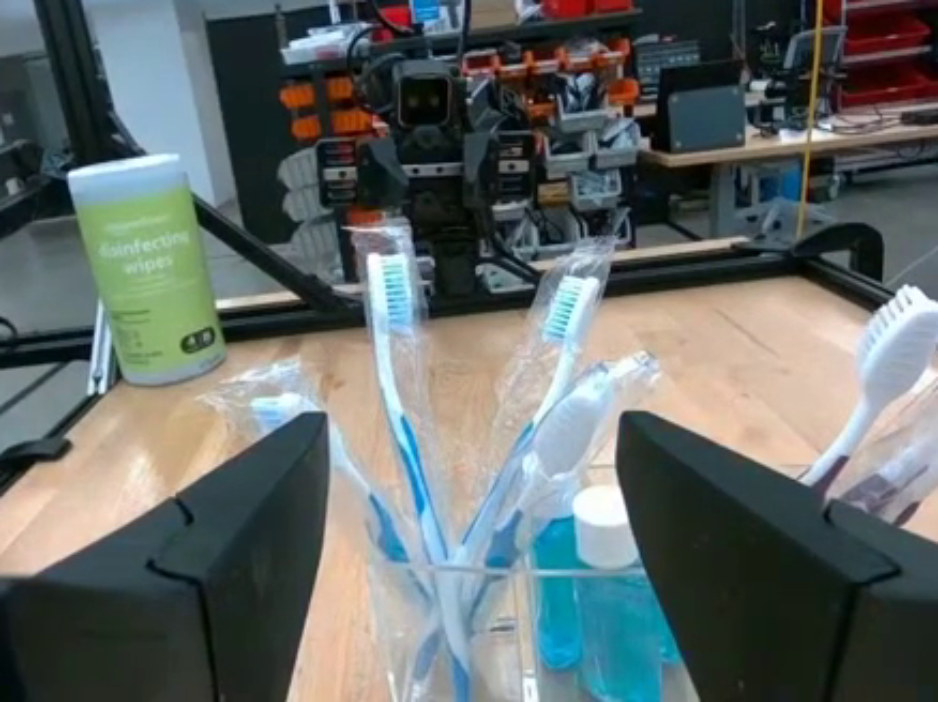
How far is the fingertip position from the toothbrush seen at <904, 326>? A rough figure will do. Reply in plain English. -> Distance is 5 inches.
